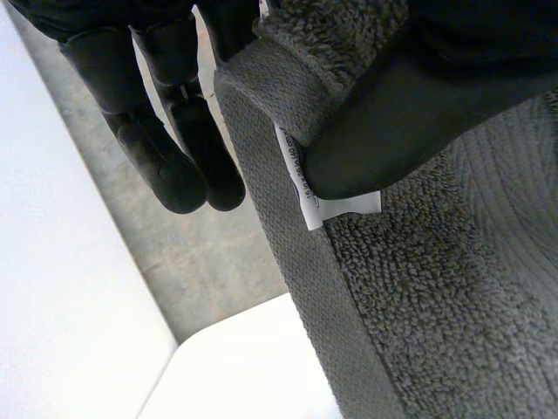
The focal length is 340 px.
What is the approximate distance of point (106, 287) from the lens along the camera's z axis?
1.568 ft

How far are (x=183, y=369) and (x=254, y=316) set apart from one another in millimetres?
132

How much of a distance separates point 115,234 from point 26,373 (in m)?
0.271

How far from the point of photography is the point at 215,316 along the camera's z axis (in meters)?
0.601

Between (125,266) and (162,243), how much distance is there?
0.070 metres

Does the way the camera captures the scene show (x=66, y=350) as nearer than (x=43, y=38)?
Yes

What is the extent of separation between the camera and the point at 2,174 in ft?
1.275

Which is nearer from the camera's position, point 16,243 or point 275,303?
point 16,243

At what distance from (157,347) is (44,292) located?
8.24 inches

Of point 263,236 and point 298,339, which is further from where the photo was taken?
point 263,236

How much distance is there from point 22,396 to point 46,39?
514 mm

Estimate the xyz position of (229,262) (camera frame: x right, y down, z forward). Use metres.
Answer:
(-0.086, 0.086, 0.590)

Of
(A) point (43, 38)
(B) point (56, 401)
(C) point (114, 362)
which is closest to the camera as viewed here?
(B) point (56, 401)

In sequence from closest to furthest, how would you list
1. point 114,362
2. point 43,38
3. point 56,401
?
1. point 56,401
2. point 114,362
3. point 43,38

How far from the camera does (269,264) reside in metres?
0.591

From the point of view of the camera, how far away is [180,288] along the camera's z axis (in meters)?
0.596

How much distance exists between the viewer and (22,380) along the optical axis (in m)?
0.308

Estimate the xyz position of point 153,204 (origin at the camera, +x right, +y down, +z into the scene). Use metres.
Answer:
(-0.214, -0.013, 0.576)

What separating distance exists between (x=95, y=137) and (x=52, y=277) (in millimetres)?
262

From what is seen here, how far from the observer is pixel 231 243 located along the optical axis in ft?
1.922

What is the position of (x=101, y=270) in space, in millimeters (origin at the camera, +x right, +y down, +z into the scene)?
(-253, 82, 483)

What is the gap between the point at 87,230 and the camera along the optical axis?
1.611 ft

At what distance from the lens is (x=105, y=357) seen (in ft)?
1.363
